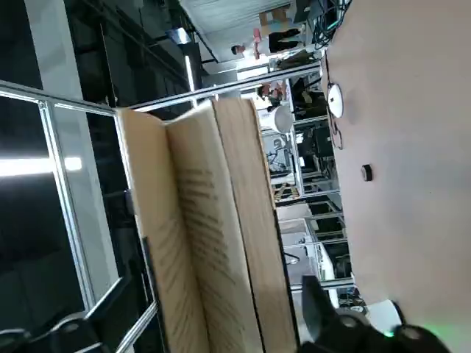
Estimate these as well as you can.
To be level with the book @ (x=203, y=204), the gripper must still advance 1.7 cm.
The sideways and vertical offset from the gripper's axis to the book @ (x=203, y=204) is 1.1 cm to the left and 3.7 cm up.
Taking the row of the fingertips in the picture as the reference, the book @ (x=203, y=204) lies above it.
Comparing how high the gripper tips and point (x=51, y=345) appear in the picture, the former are higher.
